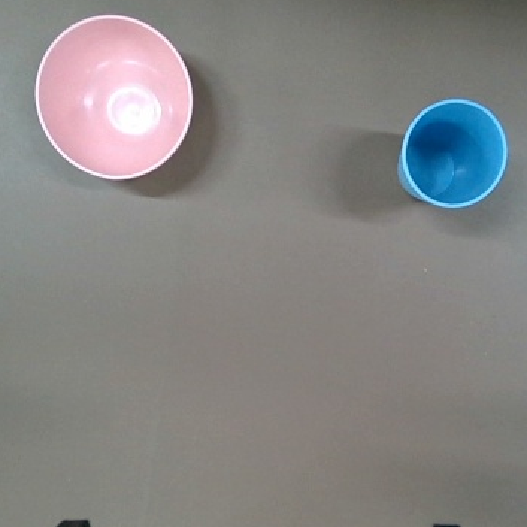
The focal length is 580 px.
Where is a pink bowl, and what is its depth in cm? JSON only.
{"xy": [114, 85], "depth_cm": 53.2}
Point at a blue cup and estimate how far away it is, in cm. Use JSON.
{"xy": [453, 160], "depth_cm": 54.3}
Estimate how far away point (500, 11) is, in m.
0.534
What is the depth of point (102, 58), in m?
0.516
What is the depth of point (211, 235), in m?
0.563
